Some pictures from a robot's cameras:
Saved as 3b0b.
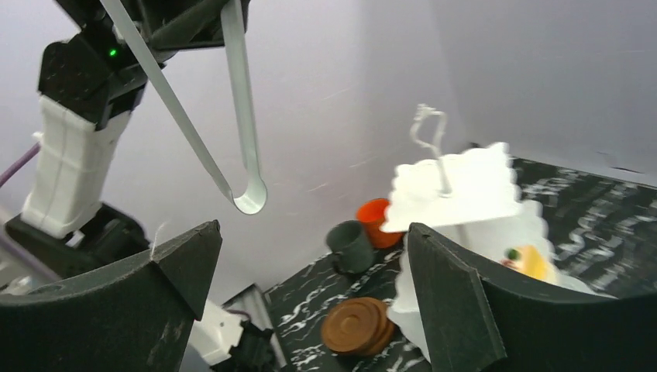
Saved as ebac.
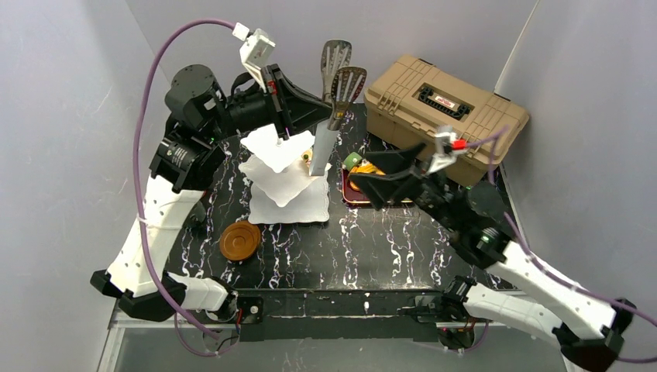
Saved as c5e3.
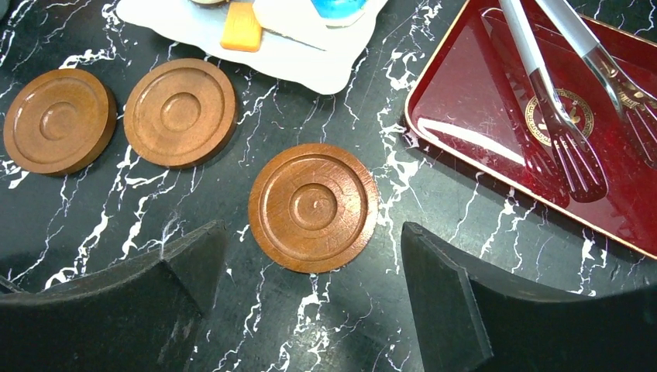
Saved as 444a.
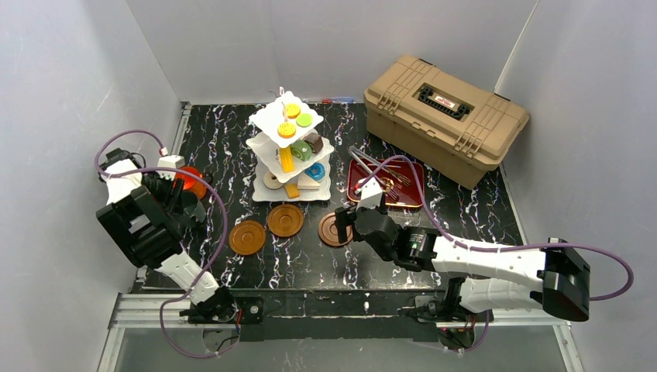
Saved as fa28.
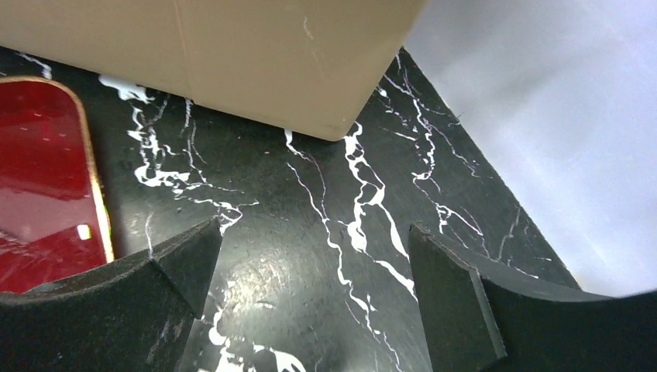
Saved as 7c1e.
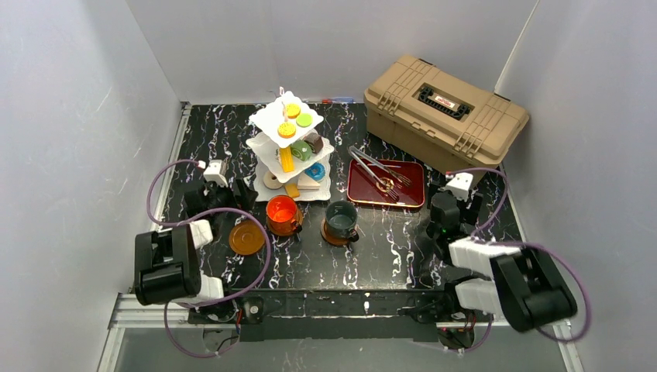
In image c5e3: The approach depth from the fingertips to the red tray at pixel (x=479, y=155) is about 121 mm.
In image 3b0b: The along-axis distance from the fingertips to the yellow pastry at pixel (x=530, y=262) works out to 97 mm.
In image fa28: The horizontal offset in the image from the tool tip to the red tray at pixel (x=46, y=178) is 153 mm left.
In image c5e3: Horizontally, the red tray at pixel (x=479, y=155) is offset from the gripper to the right.
